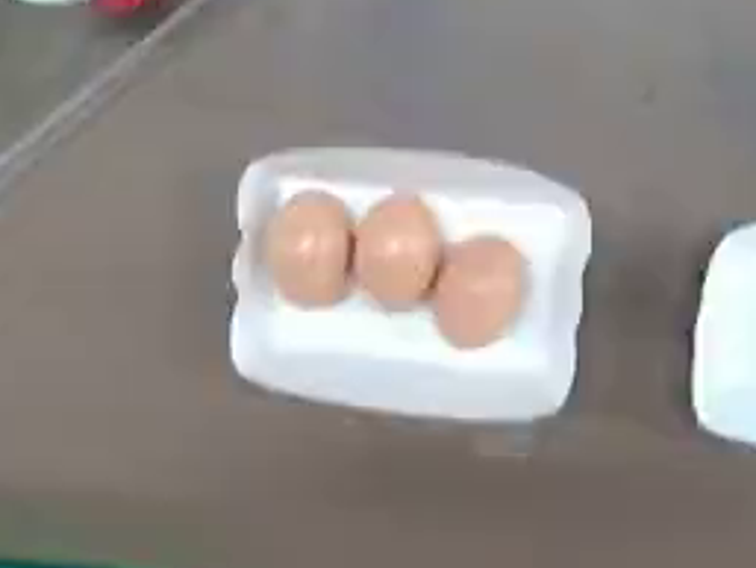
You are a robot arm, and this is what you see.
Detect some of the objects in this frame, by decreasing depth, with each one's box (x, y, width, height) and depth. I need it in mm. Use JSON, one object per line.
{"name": "white egg carton", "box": [229, 147, 362, 277], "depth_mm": 577}
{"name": "brown egg", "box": [432, 235, 97, 115], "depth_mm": 546}
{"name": "brown egg", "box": [262, 191, 91, 118], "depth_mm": 542}
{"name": "brown egg", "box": [353, 194, 91, 115], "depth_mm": 542}

